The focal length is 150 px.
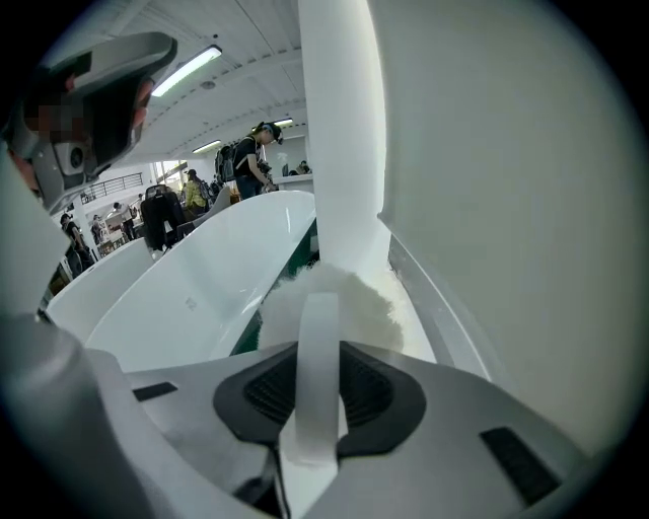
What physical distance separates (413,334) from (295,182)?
1.329m

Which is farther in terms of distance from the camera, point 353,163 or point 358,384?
point 353,163

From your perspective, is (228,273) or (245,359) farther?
(228,273)

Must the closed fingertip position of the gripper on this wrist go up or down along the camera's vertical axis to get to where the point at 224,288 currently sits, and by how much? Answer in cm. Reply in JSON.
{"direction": "down", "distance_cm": 6.2}

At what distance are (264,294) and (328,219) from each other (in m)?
0.235

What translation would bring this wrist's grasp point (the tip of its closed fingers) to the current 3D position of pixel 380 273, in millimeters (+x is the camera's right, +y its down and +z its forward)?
(176, -24, 335)

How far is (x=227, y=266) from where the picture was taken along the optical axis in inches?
27.07

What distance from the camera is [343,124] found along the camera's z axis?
258mm

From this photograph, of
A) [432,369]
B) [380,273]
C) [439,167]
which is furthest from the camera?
[380,273]

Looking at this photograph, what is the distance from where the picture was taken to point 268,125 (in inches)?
47.56

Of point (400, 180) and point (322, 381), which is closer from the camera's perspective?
point (322, 381)

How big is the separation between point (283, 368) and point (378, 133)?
399mm

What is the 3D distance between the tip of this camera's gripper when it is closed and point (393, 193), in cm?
28.5

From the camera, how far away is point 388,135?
0.233m

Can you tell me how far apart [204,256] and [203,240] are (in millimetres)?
100

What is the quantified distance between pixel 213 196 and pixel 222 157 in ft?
5.000

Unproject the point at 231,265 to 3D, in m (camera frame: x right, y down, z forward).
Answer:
(-0.464, 0.008, 0.701)

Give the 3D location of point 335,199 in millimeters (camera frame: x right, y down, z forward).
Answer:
(26, -154, 349)

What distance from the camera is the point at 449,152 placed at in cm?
11.0

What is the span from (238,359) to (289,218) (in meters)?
0.837

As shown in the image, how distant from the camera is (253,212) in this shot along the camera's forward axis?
2.865ft

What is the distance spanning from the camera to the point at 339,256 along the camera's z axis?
1.423 ft

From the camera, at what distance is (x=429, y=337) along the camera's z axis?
261 mm

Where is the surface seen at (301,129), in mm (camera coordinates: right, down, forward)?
(-680, -4048, 3721)

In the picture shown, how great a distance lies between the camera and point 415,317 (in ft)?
1.034

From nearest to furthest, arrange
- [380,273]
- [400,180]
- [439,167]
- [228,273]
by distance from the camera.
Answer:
[439,167]
[400,180]
[380,273]
[228,273]

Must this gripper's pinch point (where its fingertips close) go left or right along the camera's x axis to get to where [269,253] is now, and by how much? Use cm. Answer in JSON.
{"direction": "left", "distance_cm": 28.2}
